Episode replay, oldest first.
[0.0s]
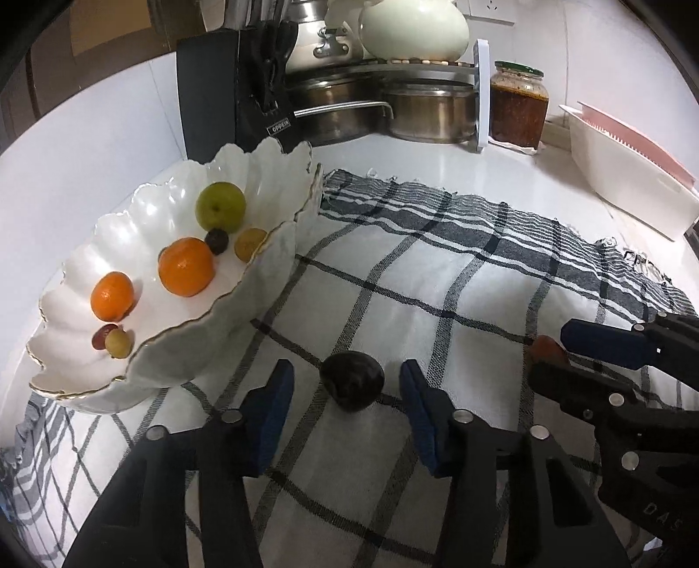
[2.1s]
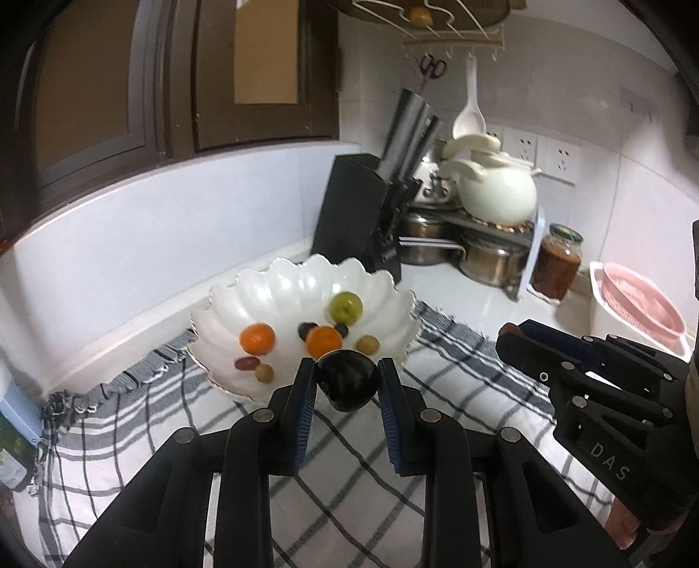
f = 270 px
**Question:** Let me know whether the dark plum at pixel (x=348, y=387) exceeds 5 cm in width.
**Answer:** No

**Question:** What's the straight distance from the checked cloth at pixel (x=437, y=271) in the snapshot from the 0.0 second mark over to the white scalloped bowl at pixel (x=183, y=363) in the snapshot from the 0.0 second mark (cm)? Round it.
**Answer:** Looks like 16 cm.

